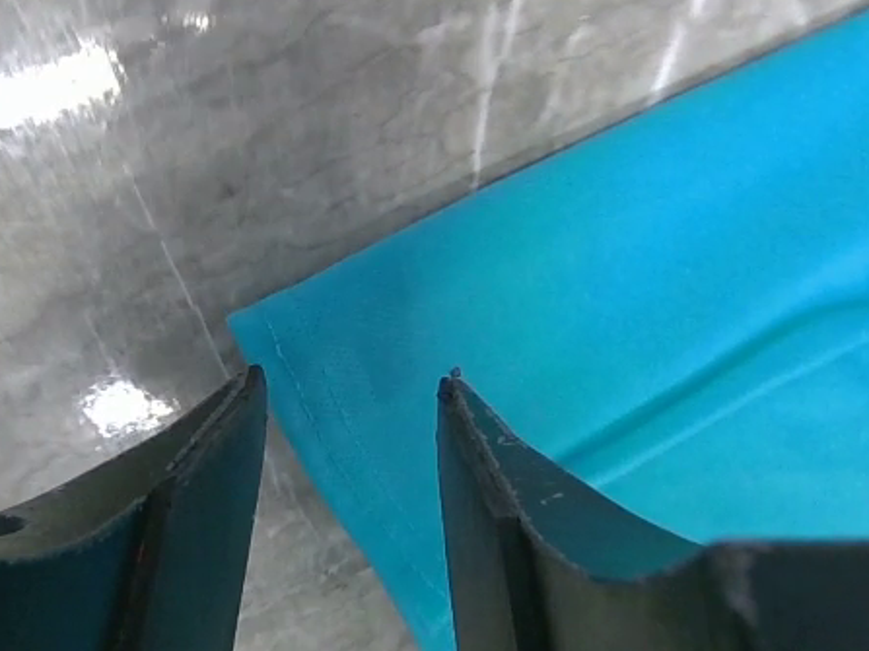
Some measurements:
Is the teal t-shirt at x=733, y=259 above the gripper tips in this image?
Yes.
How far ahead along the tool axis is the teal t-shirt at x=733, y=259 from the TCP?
61 mm.
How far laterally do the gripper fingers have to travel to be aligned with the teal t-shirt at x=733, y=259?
102 mm right.
